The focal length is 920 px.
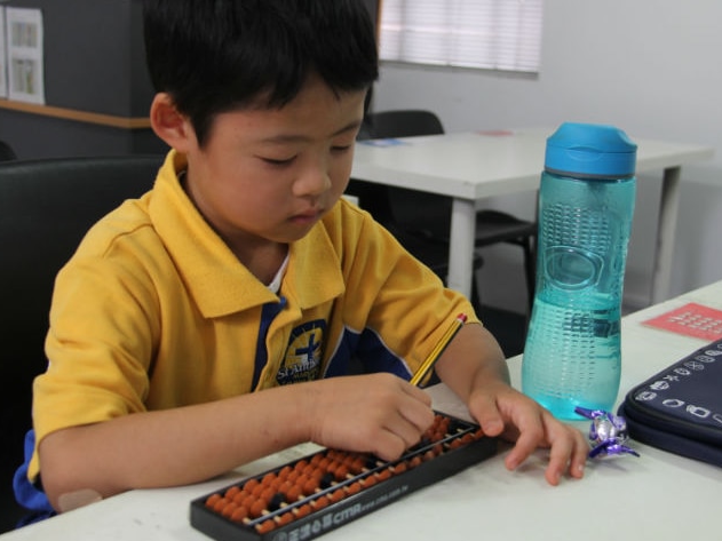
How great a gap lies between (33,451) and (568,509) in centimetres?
41

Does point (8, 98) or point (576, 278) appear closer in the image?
point (576, 278)

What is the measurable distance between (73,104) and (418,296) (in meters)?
2.41

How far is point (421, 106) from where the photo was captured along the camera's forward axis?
3759mm

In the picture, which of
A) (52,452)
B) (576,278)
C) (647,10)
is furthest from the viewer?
(647,10)

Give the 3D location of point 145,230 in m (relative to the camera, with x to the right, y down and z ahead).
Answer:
(-0.19, -0.04, 0.82)

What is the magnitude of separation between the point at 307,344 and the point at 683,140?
2470 mm

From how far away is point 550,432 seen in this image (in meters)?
0.74

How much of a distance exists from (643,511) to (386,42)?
338cm

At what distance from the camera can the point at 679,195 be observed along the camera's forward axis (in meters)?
3.13

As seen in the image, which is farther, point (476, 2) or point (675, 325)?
point (476, 2)

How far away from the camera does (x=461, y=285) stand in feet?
6.72

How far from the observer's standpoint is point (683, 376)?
2.79ft

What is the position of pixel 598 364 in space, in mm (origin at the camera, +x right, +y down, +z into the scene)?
(212, 83, 810)

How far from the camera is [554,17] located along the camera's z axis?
3.31m

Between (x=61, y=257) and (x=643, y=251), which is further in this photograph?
(x=643, y=251)

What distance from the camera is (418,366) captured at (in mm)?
1003

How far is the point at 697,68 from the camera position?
3005 mm

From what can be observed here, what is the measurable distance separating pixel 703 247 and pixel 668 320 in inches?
84.5

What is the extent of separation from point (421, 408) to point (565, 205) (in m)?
0.24

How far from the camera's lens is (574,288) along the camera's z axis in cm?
82

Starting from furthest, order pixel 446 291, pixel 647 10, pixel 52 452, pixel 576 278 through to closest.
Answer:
pixel 647 10
pixel 446 291
pixel 576 278
pixel 52 452

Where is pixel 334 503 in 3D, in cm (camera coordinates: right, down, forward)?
(-2, 16, 61)
